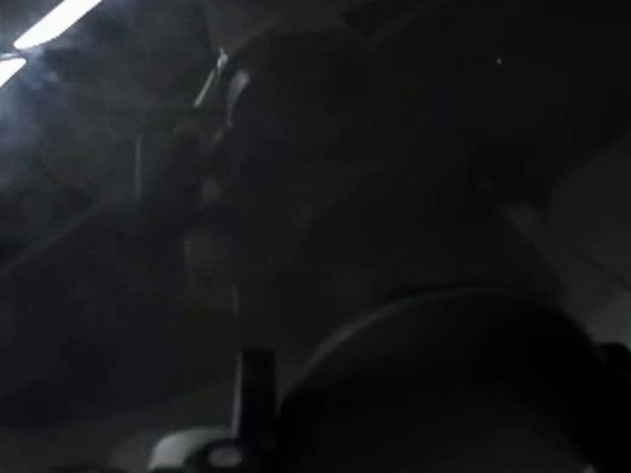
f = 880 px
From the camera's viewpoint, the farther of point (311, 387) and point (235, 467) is point (311, 387).
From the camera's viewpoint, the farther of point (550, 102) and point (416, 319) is point (550, 102).
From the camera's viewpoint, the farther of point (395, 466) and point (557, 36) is point (557, 36).
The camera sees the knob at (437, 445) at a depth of 154 millimetres.
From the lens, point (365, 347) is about 147 millimetres away.
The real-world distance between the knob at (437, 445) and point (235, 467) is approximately 51 millimetres.
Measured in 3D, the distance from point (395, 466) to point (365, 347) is 24 millimetres.
